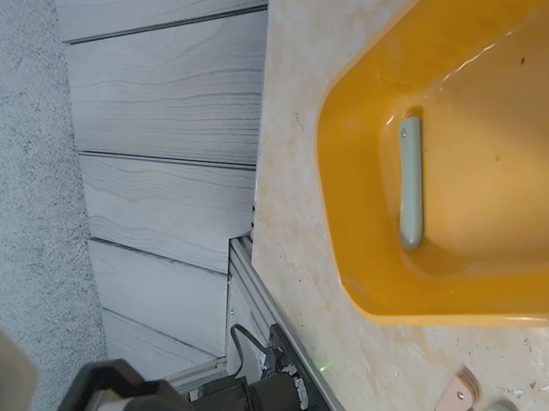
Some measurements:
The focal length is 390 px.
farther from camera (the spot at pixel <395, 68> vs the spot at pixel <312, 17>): spot at pixel <312, 17>
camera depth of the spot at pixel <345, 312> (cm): 42
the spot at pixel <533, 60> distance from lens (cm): 20
